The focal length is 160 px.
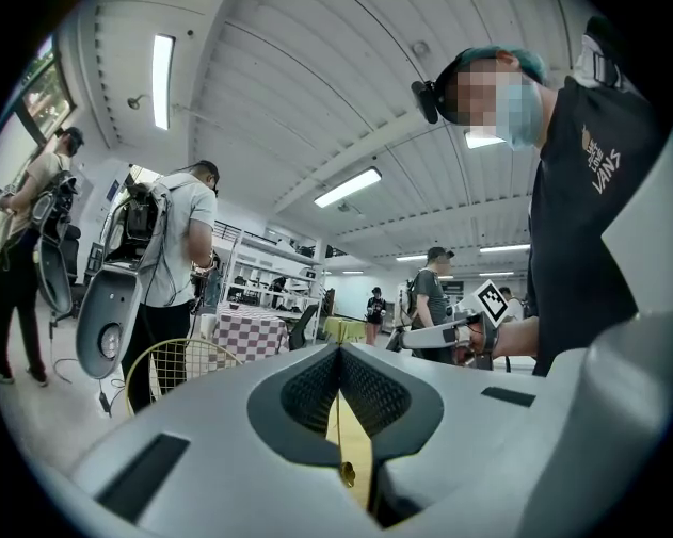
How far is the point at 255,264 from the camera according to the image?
2.916 m

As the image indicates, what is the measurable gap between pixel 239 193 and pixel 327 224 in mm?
2325

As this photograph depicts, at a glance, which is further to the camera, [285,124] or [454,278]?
[454,278]

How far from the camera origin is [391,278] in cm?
574.5

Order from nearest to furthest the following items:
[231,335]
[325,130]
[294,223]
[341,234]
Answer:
[231,335], [325,130], [294,223], [341,234]

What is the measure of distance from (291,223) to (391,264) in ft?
12.371

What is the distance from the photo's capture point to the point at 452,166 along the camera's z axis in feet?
5.741

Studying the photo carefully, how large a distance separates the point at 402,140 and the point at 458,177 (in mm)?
1081

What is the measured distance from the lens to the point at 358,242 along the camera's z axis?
5104mm

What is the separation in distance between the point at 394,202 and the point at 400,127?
162.1cm

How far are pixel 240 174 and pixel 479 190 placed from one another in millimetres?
4244

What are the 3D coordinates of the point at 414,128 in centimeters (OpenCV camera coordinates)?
(81.6, -148.5, 126.9)

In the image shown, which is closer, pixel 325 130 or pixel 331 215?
pixel 325 130

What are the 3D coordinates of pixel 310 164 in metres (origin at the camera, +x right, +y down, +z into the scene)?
(-0.403, -1.639, 2.248)

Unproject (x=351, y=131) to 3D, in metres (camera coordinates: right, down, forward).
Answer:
(0.179, -1.684, 1.609)

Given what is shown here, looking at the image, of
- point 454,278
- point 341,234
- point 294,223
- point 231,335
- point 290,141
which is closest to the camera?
point 231,335

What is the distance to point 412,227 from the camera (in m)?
3.299

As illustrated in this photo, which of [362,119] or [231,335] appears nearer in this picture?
[231,335]

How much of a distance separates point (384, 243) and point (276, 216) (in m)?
3.214

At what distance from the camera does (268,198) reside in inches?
130.49

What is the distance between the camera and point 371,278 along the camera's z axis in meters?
6.062

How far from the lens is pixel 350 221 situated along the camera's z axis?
12.806 ft

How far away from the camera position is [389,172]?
2.170 meters
